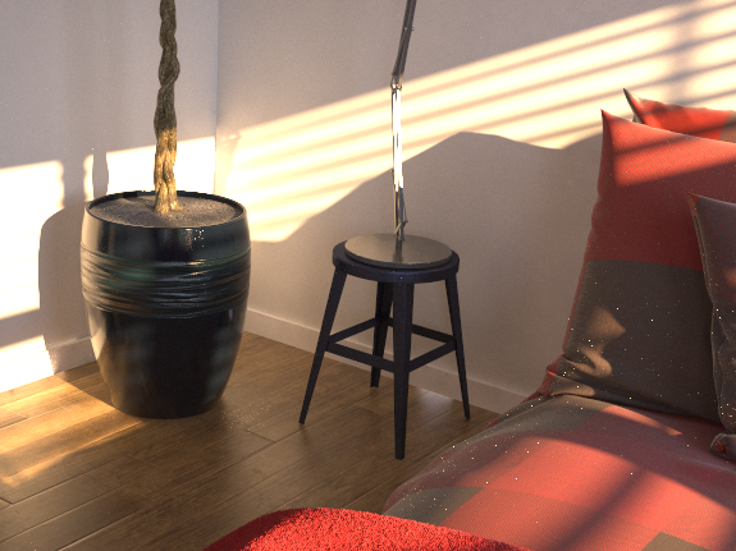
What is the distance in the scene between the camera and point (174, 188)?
9.88ft

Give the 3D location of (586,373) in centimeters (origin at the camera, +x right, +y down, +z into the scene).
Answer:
(41, 18, 209)

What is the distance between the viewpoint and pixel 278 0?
3.39m

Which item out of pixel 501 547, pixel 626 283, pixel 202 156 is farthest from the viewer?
pixel 202 156

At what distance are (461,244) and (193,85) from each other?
0.99 metres

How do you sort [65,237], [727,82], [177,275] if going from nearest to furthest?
1. [727,82]
2. [177,275]
3. [65,237]

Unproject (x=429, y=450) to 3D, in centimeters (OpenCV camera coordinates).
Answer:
(16, 46, 296)

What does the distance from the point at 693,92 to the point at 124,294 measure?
4.87 ft

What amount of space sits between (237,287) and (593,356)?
3.91 feet

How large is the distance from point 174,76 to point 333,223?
736 mm

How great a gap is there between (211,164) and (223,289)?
82cm

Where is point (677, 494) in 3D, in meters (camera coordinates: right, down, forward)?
(0.45, 0.32, 1.62)

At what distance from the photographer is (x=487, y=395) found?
3218 millimetres

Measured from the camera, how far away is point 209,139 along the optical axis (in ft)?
11.9

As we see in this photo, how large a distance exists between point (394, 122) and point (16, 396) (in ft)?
4.17

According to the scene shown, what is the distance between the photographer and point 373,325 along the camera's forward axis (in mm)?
3196

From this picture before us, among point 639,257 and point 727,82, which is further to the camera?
point 727,82

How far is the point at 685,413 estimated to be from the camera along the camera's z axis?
2.01 metres

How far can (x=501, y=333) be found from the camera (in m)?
3.16

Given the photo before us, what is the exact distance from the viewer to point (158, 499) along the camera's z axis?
2.65 meters

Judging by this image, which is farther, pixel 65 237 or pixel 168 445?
pixel 65 237

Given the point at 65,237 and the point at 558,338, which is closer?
the point at 558,338

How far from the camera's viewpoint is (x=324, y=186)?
11.3ft
